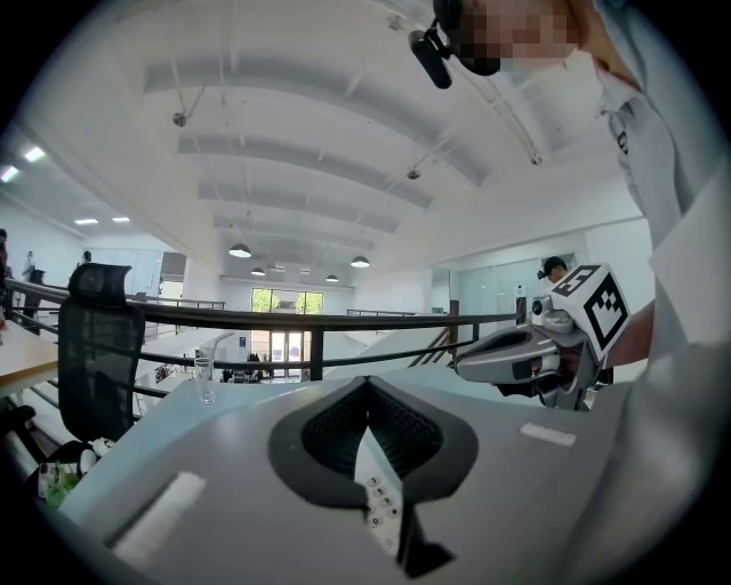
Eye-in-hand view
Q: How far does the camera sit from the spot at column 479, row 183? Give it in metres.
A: The camera is 2.73 meters from the spot at column 479, row 183.
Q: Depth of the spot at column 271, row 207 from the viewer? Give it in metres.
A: It's about 3.98 meters away.
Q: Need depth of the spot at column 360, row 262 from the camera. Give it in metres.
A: Roughly 4.89 meters.
